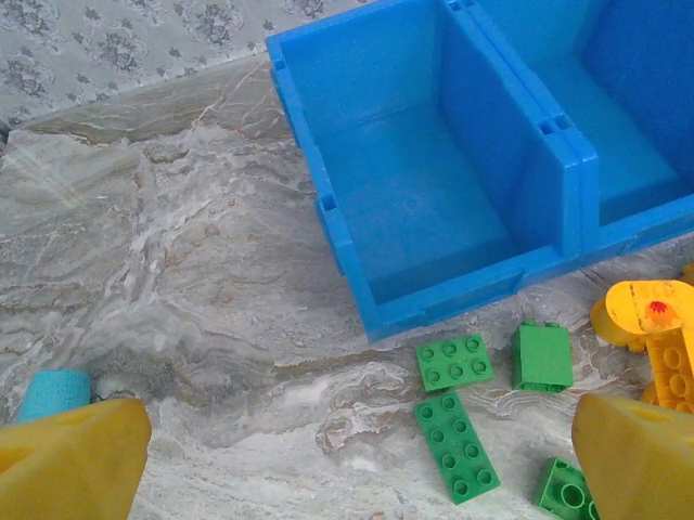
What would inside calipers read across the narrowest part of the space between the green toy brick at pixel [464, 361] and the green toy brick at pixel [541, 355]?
13 millimeters
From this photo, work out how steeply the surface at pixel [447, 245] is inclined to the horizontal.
1°
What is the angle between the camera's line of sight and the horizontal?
62°
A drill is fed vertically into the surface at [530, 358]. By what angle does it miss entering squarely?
2°
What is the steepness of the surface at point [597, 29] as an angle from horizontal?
89°
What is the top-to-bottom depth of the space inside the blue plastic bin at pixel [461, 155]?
109 millimeters
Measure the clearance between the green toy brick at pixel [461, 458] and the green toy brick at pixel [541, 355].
38 millimeters
